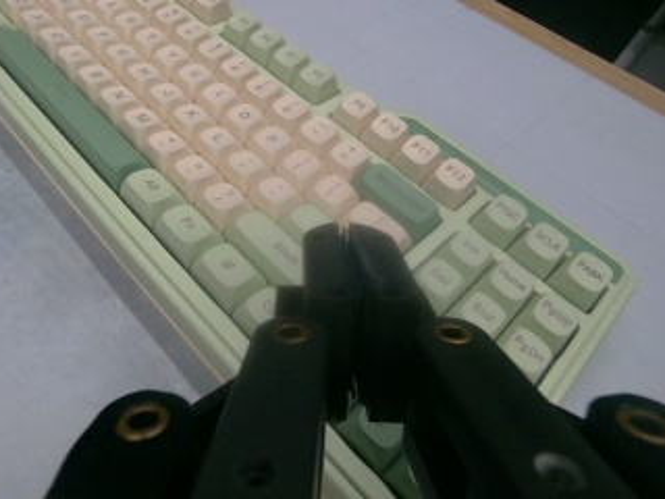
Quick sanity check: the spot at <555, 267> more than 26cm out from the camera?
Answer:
No.
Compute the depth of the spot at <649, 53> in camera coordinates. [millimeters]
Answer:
1377
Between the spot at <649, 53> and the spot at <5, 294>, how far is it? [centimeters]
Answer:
171.7
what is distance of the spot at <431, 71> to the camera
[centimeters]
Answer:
32.7
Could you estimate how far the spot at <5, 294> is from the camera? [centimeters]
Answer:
16.1
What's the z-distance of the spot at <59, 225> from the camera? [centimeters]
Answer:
18.3
